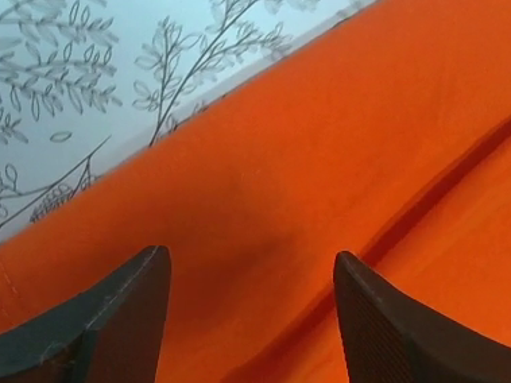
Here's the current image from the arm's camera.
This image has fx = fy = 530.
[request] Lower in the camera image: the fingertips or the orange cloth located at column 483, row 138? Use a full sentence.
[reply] In the camera image, the fingertips appear lower than the orange cloth located at column 483, row 138.
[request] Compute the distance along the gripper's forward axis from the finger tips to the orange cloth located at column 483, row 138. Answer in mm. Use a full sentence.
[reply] The axial distance from the jaws to the orange cloth located at column 483, row 138 is 48 mm.
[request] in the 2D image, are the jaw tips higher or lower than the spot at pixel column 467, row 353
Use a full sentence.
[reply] In the 2D image, the jaw tips appear higher than the spot at pixel column 467, row 353.
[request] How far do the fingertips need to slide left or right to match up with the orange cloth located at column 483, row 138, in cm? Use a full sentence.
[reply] The lateral offset of the orange cloth located at column 483, row 138 from the gripper fingertips is 7.9 cm right.
